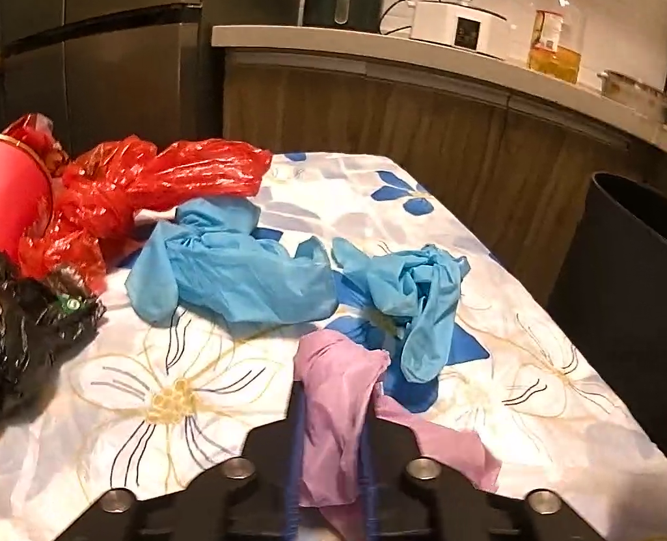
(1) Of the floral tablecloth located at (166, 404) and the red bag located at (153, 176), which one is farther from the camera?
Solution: The red bag.
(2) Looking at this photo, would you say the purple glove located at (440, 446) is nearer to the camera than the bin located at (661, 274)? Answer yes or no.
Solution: yes
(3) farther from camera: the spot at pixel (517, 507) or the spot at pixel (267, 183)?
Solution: The spot at pixel (267, 183).
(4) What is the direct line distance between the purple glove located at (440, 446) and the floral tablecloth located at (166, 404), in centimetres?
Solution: Somewhere around 10.0 cm.
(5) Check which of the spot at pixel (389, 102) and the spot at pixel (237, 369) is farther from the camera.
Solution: The spot at pixel (389, 102) is farther.
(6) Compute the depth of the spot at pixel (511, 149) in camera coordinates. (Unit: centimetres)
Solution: The depth is 73.4 cm.
